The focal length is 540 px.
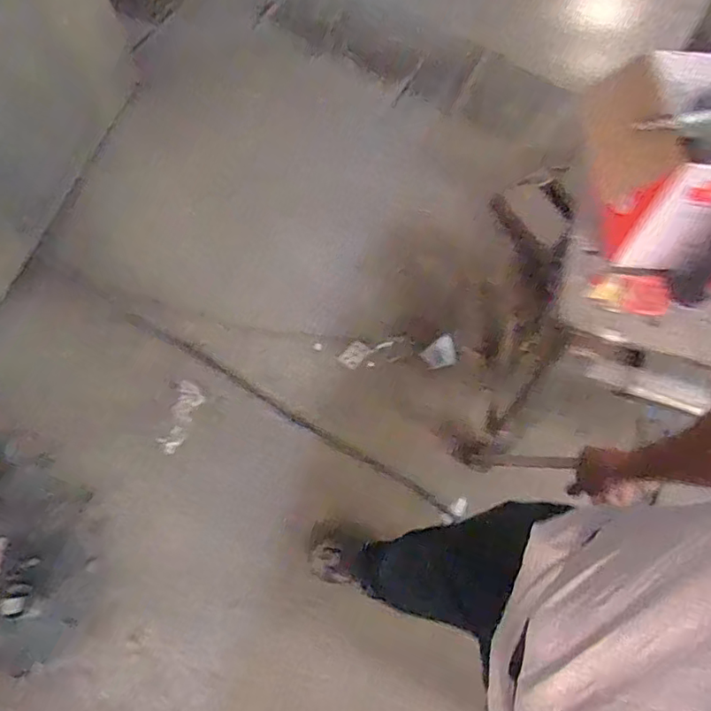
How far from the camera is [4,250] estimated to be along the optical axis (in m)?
1.54

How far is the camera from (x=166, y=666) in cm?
127.9

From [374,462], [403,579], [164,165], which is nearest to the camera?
[403,579]

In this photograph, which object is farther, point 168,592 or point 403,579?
point 168,592

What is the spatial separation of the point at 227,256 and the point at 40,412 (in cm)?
71.8

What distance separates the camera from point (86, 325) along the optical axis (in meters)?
1.61

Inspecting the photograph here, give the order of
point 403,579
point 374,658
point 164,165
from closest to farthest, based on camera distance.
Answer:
point 403,579 < point 374,658 < point 164,165

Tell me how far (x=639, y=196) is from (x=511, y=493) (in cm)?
89.3

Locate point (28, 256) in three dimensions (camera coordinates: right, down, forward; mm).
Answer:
(-953, -287, 1578)

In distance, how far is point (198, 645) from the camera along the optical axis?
129.7cm

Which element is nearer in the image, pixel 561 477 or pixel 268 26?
pixel 561 477

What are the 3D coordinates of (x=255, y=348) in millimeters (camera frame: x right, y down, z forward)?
(-305, -20, 1646)

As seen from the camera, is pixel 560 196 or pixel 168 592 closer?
pixel 168 592

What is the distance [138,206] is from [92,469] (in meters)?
0.81

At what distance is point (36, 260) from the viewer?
1.59 metres

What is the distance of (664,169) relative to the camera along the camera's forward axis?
73.3 centimetres

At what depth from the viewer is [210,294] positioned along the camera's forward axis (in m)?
1.81

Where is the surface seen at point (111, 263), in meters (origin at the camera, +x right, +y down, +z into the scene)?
(-0.767, -0.291, 1.705)

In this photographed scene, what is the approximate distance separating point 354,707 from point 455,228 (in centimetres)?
148.4

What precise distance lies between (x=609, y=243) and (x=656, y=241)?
6.8cm

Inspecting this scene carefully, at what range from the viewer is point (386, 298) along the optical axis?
5.408 ft

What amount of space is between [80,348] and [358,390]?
2.711ft

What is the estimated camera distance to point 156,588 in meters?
1.36
